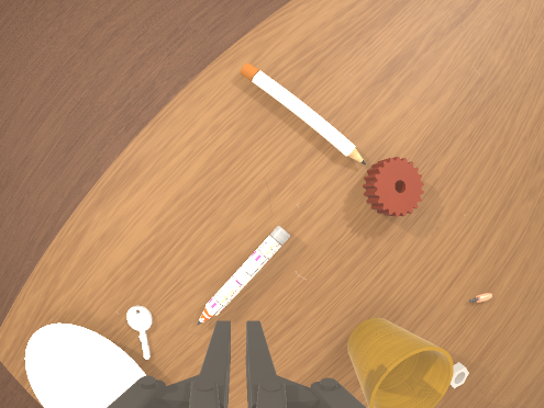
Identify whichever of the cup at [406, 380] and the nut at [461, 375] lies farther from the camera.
the nut
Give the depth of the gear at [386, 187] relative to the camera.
roughly 22.7 centimeters
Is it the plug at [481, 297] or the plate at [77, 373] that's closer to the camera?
the plate
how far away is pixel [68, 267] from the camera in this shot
roughly 22.6 centimeters
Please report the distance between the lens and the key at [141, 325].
roughly 23.0 centimeters
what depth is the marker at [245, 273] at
roughly 22.8 centimeters
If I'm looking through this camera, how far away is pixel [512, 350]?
roughly 27.5 centimeters
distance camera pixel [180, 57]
roughly 98.8 centimeters
